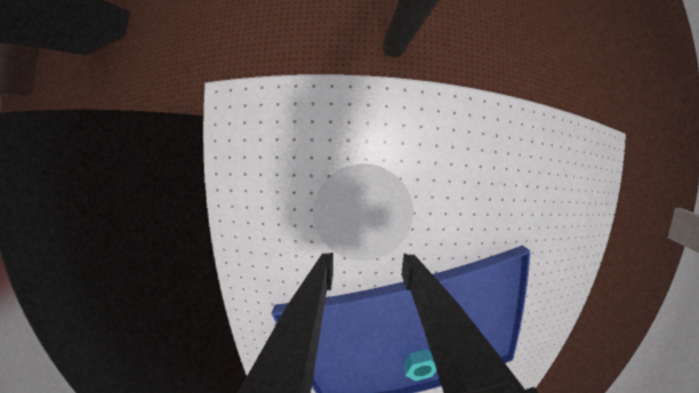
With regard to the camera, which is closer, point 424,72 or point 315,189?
point 315,189

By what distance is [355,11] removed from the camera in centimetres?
83.6

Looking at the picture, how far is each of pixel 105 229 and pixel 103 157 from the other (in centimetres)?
12.4

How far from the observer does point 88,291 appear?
0.241m

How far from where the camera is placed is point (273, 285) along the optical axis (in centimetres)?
25.5

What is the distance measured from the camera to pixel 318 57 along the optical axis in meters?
0.884

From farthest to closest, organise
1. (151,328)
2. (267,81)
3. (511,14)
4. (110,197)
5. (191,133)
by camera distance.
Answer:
(511,14) → (191,133) → (151,328) → (110,197) → (267,81)

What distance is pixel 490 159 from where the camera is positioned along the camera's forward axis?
0.223m

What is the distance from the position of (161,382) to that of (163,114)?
2.031 feet

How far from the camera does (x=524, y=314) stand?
0.270 meters

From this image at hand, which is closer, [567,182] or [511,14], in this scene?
[567,182]

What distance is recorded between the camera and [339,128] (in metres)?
0.218

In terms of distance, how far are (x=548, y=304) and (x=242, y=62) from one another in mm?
1181

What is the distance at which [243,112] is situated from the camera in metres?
0.214

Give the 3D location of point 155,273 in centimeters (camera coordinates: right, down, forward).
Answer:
(-43.1, 17.1, 43.8)

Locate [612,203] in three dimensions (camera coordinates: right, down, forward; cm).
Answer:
(38.7, 1.1, 23.4)

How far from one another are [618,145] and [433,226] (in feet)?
1.045
